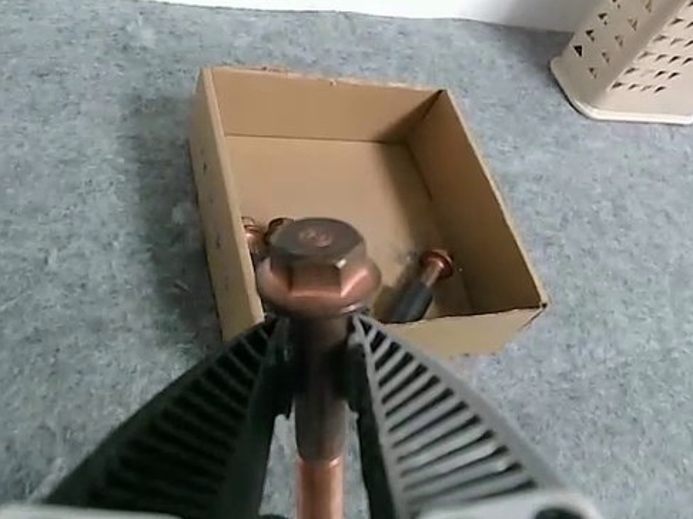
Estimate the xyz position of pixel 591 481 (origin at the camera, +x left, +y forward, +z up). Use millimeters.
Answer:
(-123, 333, -111)

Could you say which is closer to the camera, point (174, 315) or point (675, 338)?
point (174, 315)

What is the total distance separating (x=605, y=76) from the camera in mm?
494

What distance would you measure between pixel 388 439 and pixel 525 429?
0.27m

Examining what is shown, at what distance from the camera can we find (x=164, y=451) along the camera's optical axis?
0.09 metres

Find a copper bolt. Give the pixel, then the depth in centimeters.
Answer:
(315, 273), 11.0 centimeters

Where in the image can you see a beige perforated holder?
(683, 14)

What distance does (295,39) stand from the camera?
454 mm

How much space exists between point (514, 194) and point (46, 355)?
0.31 metres

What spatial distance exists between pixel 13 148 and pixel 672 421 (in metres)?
0.39

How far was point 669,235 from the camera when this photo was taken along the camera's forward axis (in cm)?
47.0

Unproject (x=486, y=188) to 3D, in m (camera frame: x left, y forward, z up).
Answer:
(-0.078, 0.357, 0.039)

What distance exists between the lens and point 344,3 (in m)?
0.48

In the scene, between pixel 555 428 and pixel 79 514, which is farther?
pixel 555 428

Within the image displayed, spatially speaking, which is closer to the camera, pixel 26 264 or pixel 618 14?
pixel 26 264

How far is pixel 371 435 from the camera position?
0.10 m

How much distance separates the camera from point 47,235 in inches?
11.97

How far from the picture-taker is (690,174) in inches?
20.77

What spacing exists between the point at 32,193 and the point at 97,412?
0.387 ft
